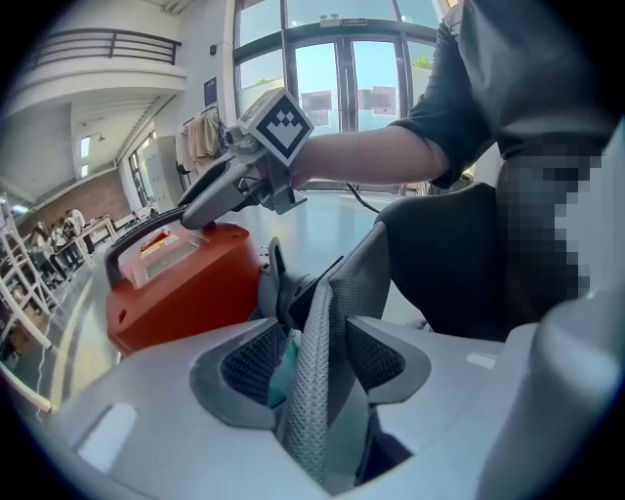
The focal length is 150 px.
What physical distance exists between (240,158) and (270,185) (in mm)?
48

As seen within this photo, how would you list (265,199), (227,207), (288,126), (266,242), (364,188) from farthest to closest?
1. (364,188)
2. (266,242)
3. (265,199)
4. (227,207)
5. (288,126)

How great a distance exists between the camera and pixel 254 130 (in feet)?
0.385

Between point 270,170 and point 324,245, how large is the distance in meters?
0.843

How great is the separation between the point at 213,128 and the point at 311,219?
1.930m

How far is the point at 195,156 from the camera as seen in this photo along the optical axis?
150.1 centimetres

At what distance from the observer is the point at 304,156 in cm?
20.3

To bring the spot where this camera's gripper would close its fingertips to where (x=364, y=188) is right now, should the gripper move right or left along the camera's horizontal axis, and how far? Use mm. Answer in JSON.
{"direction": "right", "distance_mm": 775}

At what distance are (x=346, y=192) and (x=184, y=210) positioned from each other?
2166 millimetres

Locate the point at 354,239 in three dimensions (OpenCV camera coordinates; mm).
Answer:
(305, -42, 1025)

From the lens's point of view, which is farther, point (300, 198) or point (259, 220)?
point (259, 220)

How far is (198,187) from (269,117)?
0.129 m

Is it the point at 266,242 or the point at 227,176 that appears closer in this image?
the point at 227,176

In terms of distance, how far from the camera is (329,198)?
1855 mm

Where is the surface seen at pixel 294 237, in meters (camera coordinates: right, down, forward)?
(-0.133, -0.058, 1.089)

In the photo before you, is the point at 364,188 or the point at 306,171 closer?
the point at 306,171

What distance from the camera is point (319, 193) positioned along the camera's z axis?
2.078 metres

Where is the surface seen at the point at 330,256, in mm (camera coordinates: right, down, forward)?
(111, 66, 888)

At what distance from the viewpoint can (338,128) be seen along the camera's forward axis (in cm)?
168.6

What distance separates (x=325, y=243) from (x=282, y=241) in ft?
1.020

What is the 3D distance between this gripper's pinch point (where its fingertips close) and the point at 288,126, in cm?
19.1

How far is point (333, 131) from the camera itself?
1727 millimetres

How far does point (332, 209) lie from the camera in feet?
5.021

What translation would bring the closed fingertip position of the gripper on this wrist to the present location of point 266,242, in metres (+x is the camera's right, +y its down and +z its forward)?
(-0.347, -0.075, 0.942)

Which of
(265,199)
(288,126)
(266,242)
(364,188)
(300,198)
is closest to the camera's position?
(288,126)

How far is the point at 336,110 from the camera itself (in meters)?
1.556
